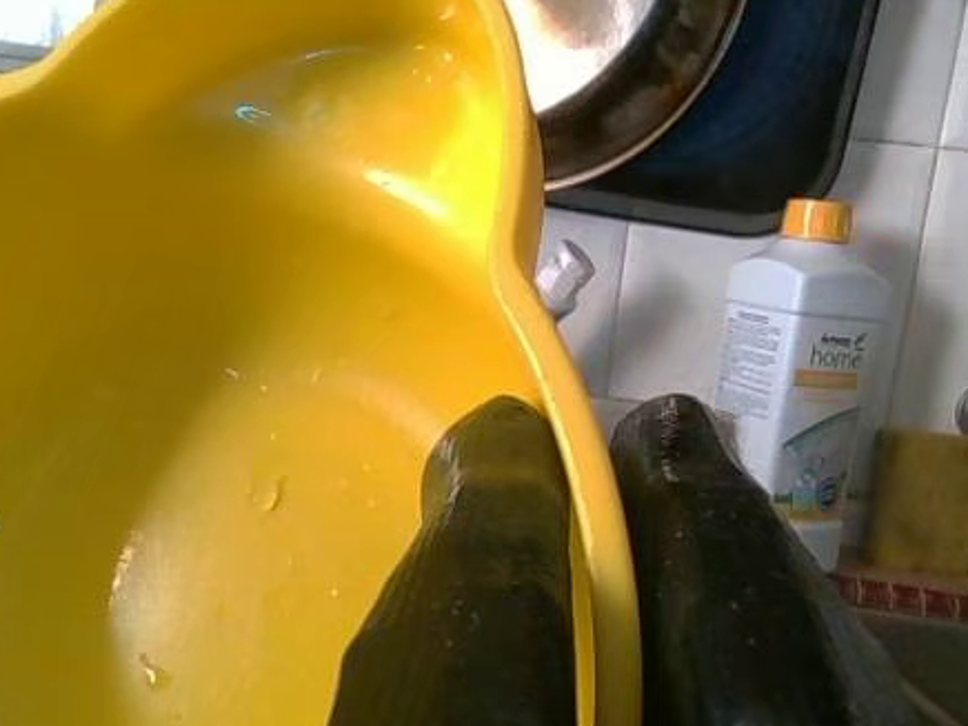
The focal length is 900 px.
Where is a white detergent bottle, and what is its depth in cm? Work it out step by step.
Position in the image: (804, 314)
Opposite edges: (723, 363), (864, 392)
Size in pixels = sqrt((864 - 723)^2 + (392 - 363)^2) = 144 px
True size ≈ 8.4 cm
Depth = focal length * true size / size in pixels = 900 * 8.4 / 144 = 52.5 cm
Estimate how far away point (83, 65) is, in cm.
11.7
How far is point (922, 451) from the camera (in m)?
0.58
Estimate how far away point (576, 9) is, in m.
0.51
